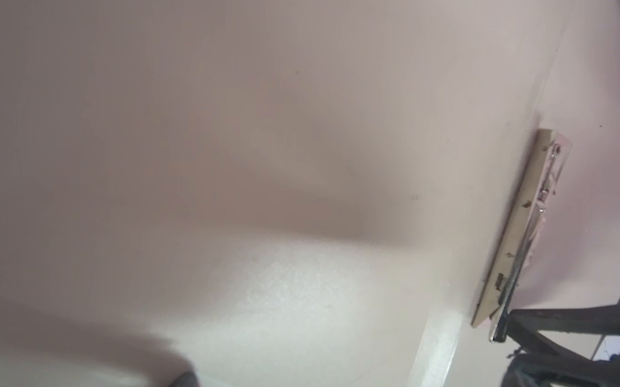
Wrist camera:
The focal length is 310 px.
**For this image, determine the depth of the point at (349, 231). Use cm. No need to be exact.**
11cm

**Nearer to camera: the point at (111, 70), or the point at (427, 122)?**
the point at (111, 70)

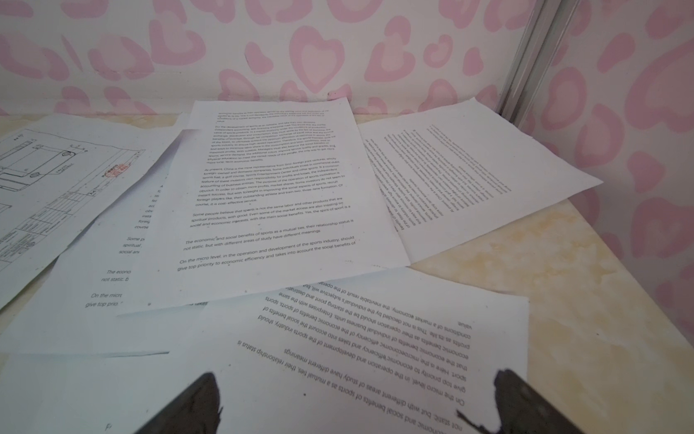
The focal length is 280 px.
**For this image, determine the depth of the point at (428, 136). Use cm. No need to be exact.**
36cm

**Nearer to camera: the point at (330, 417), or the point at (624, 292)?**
the point at (330, 417)

